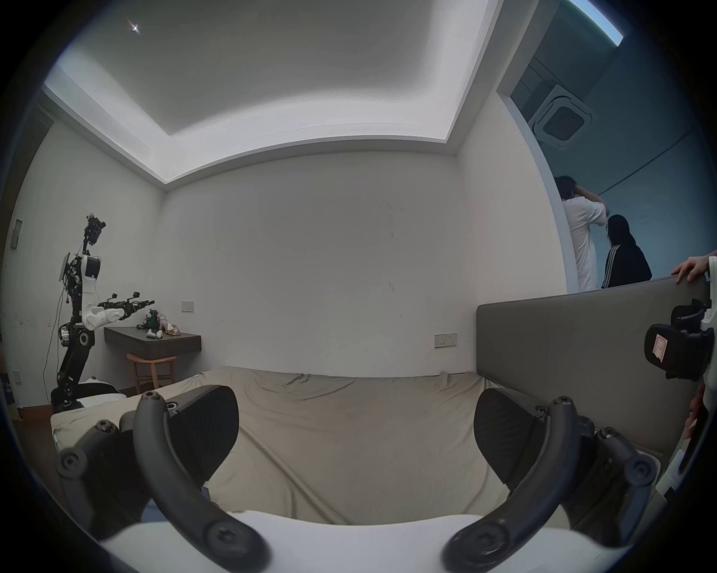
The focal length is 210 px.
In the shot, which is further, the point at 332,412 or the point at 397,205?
the point at 397,205

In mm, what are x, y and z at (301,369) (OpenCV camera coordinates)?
(-426, 611, 1474)

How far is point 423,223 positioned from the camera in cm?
156.8

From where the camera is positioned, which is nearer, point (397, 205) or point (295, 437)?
point (295, 437)

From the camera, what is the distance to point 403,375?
144.1cm

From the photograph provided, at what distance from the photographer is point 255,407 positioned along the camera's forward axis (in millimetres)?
848

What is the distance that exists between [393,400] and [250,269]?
4.672 ft

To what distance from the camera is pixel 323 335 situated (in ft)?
4.914

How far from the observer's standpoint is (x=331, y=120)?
1.457 m

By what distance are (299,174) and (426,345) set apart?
5.806 feet

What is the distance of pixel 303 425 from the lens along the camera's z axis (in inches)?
29.20

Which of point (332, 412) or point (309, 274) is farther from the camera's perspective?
point (309, 274)

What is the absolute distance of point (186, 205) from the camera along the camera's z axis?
5.607 feet

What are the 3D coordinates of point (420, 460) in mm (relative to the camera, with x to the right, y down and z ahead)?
(194, 543, 500)

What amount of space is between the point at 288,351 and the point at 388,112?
2.080 m

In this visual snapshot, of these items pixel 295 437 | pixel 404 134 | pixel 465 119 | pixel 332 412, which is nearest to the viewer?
pixel 295 437

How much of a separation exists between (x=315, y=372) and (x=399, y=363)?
61.9 centimetres

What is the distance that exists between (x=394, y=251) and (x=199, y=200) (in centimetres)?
205.3

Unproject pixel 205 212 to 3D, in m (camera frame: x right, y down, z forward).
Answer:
(-1.522, -0.744, 1.677)

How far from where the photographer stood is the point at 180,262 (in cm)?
162.9

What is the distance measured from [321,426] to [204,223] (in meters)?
2.037

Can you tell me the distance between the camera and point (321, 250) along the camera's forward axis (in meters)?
1.573

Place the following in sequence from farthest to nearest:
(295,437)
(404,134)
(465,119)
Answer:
(404,134)
(465,119)
(295,437)
